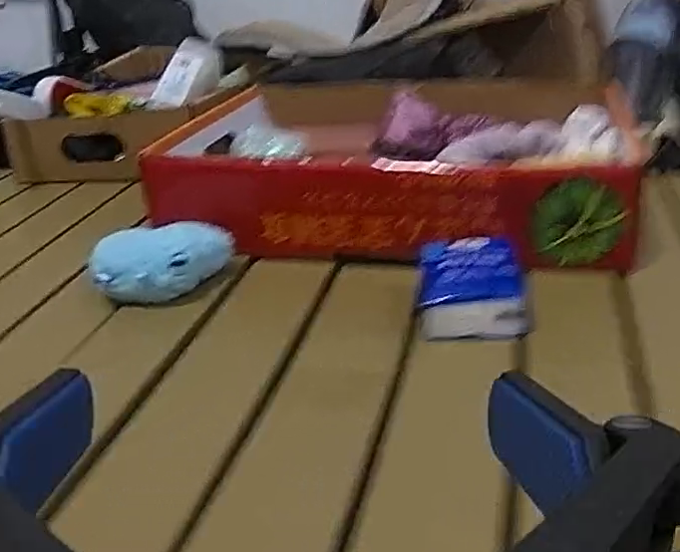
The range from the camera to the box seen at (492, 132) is 21 inches.
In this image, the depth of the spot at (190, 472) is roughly 12 inches.
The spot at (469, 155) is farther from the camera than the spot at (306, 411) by 7 inches.
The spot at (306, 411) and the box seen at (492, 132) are 11 inches apart.
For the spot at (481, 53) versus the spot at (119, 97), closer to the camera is the spot at (119, 97).
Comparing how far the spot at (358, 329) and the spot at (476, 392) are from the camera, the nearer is the spot at (476, 392).
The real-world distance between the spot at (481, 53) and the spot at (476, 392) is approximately 21 inches.
